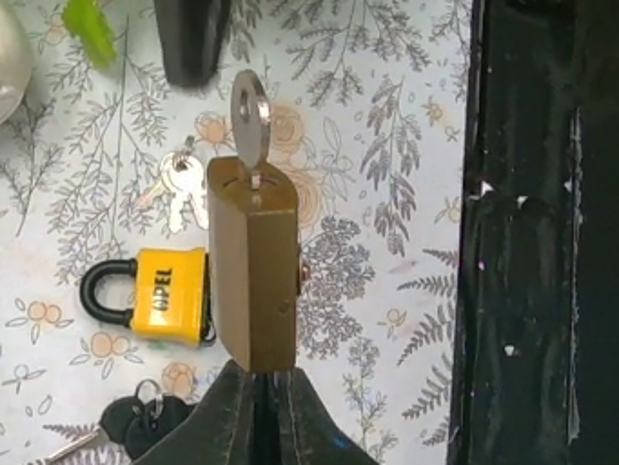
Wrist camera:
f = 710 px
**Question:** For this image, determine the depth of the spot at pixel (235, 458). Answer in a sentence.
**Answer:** The camera is 9.4 cm from the spot at pixel (235, 458).

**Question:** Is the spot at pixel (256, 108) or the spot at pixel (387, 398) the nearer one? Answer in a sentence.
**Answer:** The spot at pixel (256, 108) is closer.

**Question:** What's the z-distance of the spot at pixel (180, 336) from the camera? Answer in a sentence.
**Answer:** Its depth is about 34.6 cm.

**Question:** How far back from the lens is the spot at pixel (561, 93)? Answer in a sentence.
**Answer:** That's 46.9 cm.

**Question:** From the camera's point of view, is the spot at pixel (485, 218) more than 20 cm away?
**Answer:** yes

